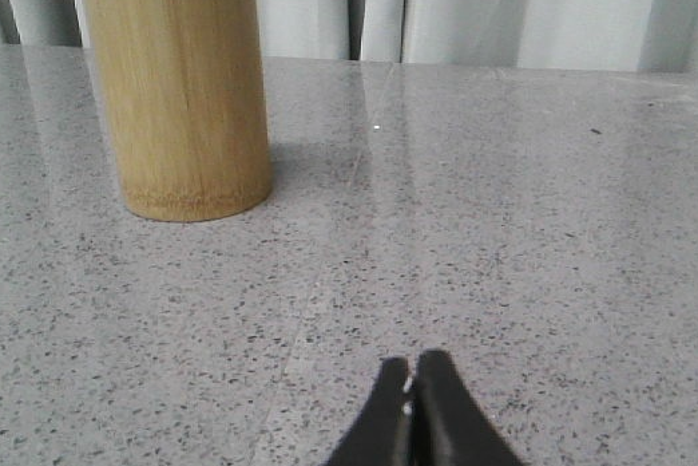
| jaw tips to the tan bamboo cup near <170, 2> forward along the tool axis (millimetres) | 203 |
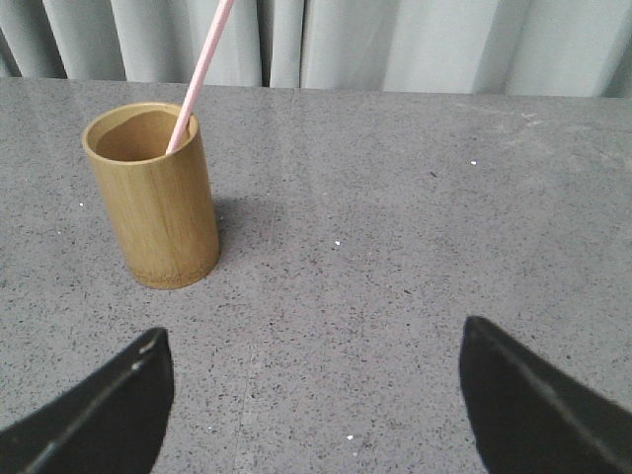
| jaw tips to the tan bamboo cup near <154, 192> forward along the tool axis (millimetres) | 220 |
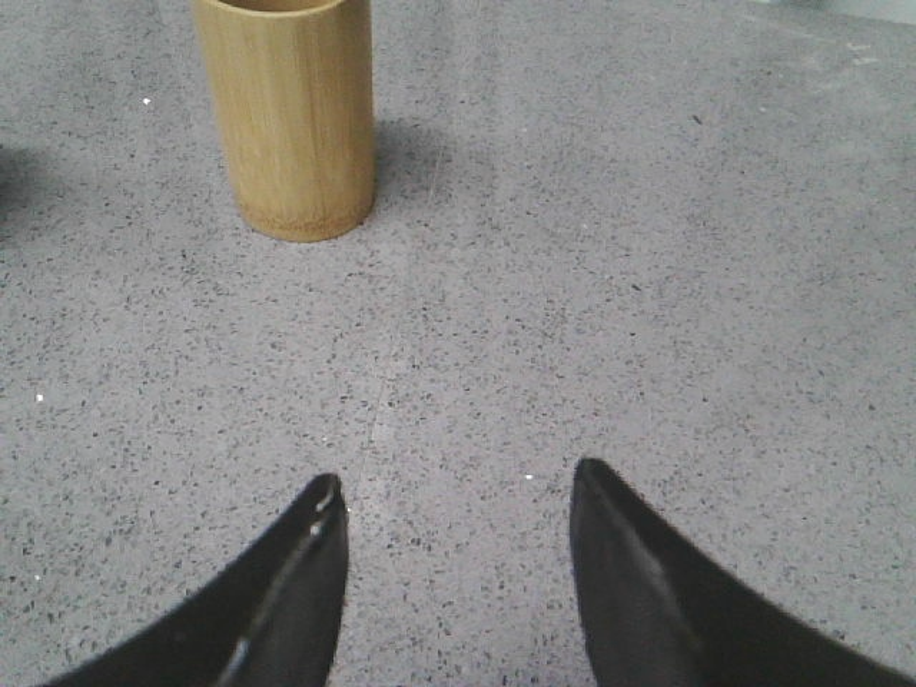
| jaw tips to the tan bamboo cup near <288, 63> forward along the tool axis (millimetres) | 224 |
